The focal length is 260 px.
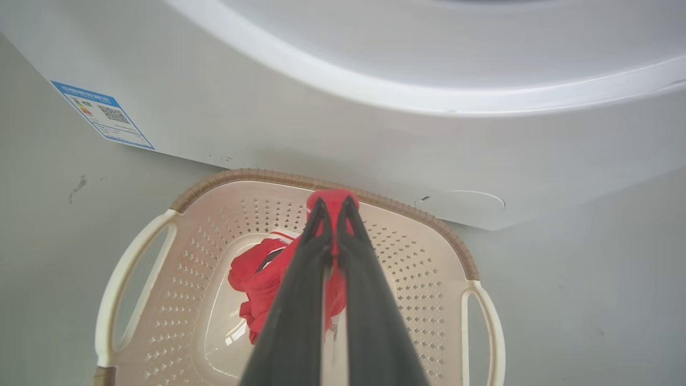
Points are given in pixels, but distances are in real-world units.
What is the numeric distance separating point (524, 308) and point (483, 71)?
419 millimetres

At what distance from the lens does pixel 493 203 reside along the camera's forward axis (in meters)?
0.347

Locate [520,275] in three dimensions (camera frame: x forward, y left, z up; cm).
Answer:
(45.1, -31.1, -15.7)

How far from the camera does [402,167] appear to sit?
0.987 feet

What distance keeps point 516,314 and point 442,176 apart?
11.90 inches

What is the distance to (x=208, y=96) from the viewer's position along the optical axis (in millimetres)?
247

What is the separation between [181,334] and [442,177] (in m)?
0.337

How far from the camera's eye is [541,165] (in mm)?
257

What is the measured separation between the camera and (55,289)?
0.310 m

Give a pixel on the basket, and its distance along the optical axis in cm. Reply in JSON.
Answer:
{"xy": [224, 220], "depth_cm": 30.8}

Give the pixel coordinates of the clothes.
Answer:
[256, 278]

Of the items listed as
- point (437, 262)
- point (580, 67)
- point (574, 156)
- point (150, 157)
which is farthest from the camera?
point (150, 157)

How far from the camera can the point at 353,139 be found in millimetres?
268

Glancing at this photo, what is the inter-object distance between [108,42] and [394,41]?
0.230 metres

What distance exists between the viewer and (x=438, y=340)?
27.6 centimetres

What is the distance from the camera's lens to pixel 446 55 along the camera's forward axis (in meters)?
0.194

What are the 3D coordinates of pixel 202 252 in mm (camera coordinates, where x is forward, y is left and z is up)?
(299, 158, -76)

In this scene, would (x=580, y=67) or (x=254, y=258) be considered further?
(x=254, y=258)

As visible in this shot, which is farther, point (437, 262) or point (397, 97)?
point (437, 262)
